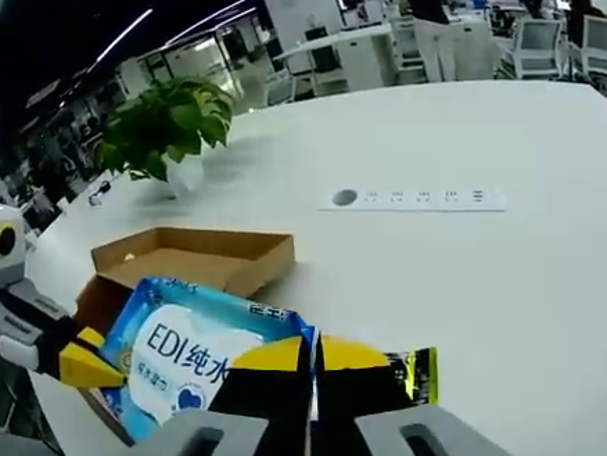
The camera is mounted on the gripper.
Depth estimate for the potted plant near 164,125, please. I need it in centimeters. 56.5
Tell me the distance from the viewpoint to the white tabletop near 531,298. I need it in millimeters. 231
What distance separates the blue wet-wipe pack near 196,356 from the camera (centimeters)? 14.6
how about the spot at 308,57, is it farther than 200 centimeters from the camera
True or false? true
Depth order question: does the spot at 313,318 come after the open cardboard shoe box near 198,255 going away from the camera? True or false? false
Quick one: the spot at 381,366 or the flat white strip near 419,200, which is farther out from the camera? flat white strip near 419,200
